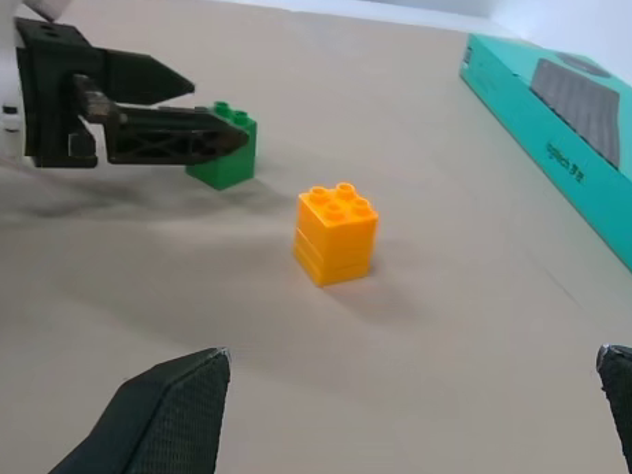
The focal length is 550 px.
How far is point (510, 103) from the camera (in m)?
0.517
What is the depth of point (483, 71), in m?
0.566
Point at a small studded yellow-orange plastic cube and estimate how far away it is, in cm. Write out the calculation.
Location: (337, 219)
Edge pixels: (331, 282), (340, 184)
Span in the image = √((340 - 331)² + (282 - 184)²) = 98 px
Physical span ≈ 5.1 cm
Depth = focal length · physical span / span in the image = 550 · 5.1 / 98 = 28.6 cm
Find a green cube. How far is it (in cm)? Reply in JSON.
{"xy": [222, 173], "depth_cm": 32.3}
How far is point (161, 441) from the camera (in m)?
0.069
